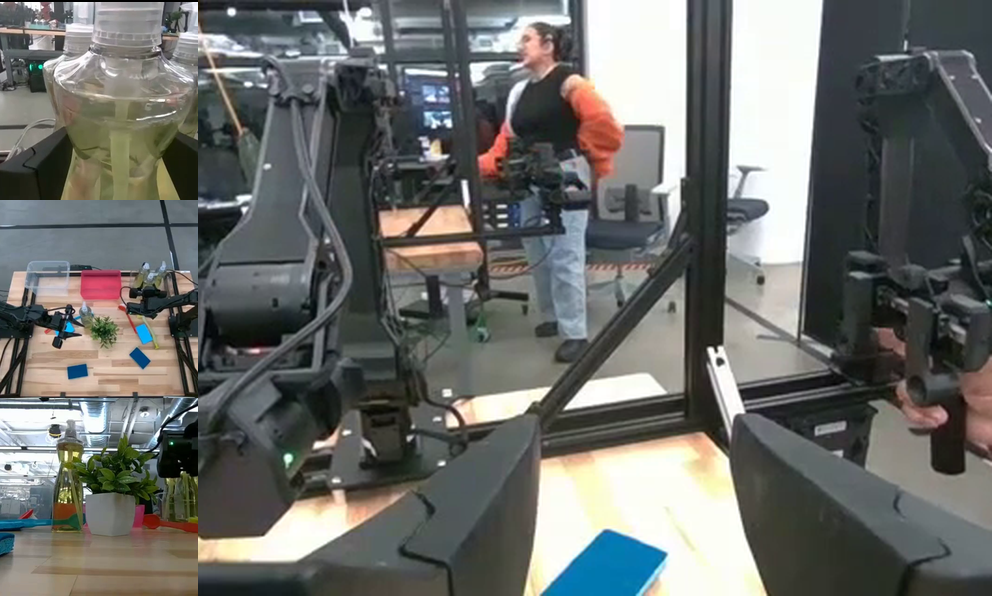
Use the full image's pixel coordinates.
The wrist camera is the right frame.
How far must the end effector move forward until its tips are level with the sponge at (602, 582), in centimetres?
28.6
